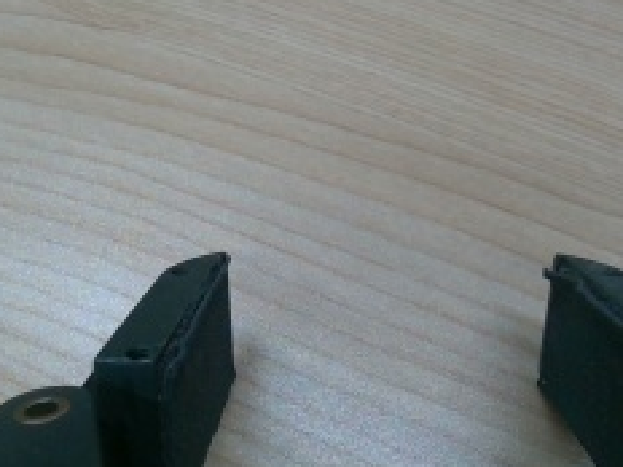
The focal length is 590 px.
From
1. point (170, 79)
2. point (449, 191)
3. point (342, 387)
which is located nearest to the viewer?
point (342, 387)

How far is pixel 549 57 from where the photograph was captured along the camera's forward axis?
0.151 m

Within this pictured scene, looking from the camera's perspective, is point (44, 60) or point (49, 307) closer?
point (49, 307)

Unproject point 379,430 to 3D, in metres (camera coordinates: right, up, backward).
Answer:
(0.012, -0.035, -0.101)

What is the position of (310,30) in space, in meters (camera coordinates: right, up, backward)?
(0.000, 0.054, -0.159)

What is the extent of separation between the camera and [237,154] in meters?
0.137

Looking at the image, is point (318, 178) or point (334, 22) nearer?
point (318, 178)

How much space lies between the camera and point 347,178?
132 mm

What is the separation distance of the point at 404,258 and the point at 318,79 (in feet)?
0.182

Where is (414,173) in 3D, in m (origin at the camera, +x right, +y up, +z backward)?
(0.024, 0.014, -0.132)

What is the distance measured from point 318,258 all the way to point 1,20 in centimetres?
11.7

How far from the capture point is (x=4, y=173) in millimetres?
136

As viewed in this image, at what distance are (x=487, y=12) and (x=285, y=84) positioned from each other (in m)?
0.061

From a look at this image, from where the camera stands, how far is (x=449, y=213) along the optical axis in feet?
0.412

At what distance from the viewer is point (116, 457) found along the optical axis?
0.217ft

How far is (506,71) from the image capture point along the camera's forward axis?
14.8 cm

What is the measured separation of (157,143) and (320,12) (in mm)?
61

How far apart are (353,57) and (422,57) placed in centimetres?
1.8

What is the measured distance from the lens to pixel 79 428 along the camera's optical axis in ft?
0.196

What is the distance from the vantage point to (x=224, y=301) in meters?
0.087

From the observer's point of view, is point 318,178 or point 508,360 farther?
point 318,178

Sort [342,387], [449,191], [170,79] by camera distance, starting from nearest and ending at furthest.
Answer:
[342,387]
[449,191]
[170,79]

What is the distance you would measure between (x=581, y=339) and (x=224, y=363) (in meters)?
0.052
